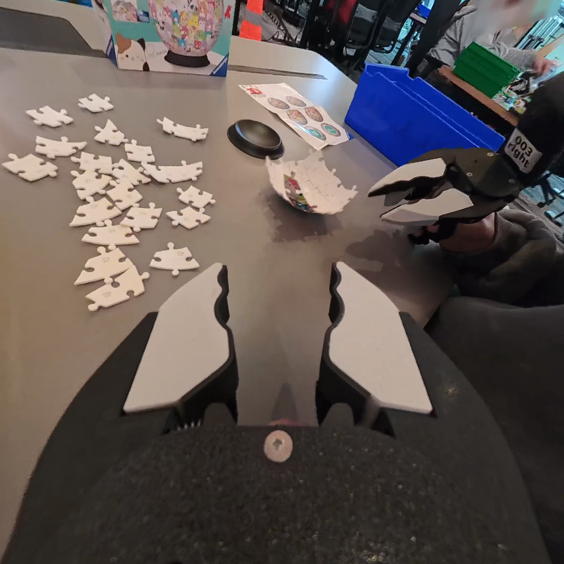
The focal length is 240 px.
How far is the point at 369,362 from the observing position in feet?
0.233

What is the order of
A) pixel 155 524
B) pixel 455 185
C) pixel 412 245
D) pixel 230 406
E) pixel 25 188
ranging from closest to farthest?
1. pixel 155 524
2. pixel 230 406
3. pixel 25 188
4. pixel 455 185
5. pixel 412 245

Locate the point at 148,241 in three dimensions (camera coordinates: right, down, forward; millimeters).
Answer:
(-124, -38, 220)

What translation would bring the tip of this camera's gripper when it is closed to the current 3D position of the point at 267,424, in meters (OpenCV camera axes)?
(-0.010, 0.115, 0.032)

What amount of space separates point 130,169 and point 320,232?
226 millimetres

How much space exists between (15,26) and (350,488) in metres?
0.607

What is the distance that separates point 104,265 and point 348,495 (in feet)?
0.731

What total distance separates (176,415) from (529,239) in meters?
0.401

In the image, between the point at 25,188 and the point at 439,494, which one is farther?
the point at 25,188

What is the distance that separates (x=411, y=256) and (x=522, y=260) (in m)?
0.116

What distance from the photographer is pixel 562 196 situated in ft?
10.088

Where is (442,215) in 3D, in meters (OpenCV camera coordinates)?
(0.165, -0.069, 0.244)

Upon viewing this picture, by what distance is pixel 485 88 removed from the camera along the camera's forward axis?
49.99 inches

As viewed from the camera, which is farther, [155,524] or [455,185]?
[455,185]

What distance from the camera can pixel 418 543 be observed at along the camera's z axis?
38 mm

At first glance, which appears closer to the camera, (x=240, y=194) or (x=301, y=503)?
(x=301, y=503)

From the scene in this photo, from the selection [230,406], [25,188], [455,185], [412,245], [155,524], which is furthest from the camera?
[412,245]

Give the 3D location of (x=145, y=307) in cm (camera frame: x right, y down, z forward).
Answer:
(-10.9, 2.0, 18.9)

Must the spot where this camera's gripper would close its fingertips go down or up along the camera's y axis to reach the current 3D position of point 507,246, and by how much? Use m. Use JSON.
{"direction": "up", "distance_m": 0.033}

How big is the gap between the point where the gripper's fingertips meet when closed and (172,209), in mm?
169

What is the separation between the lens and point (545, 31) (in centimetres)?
210.0

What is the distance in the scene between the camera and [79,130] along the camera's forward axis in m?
0.264

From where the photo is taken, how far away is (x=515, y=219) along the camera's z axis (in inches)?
11.68

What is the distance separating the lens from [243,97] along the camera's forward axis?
43.7 cm

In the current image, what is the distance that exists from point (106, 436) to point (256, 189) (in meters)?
0.301

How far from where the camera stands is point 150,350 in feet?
0.245

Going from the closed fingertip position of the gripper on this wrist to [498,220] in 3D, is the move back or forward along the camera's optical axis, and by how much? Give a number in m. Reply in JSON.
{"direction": "forward", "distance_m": 0.146}
